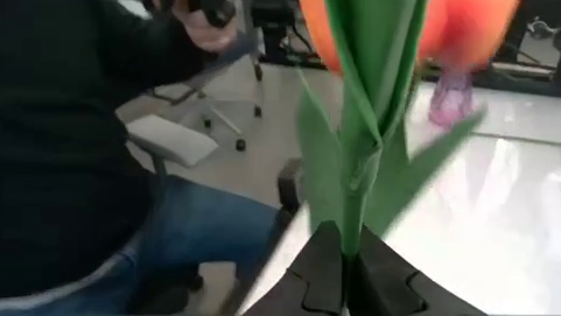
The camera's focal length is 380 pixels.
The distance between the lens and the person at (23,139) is 19 inches.
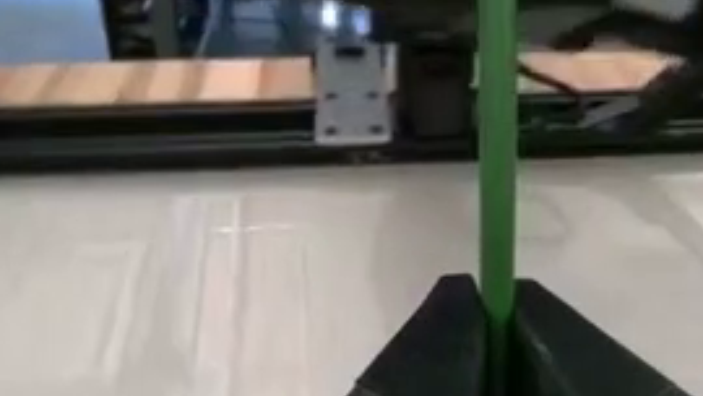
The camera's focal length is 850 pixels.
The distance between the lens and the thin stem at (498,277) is 4 inches.
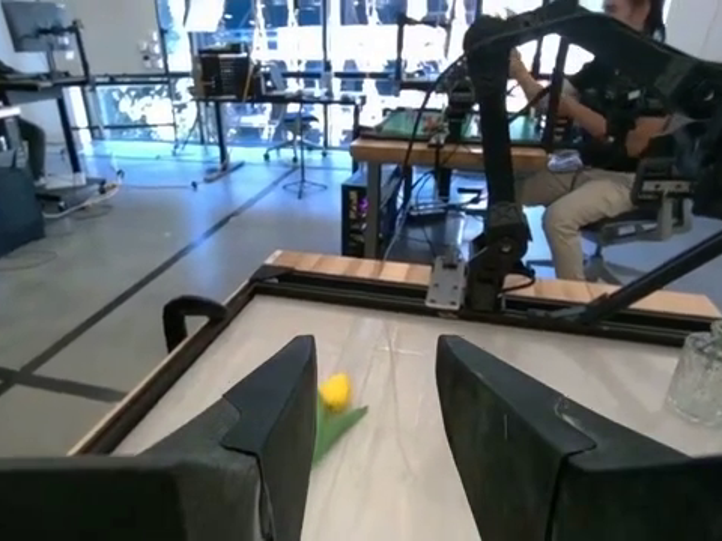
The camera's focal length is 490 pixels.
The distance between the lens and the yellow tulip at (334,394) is 22 inches.
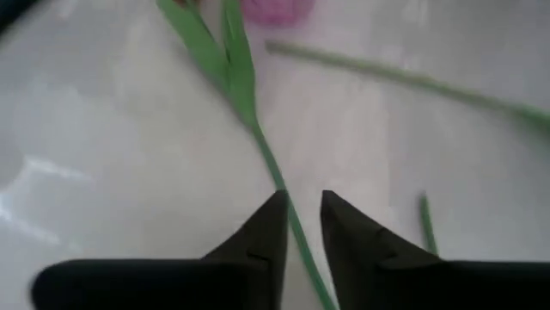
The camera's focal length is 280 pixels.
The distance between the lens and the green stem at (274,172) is 6 inches.
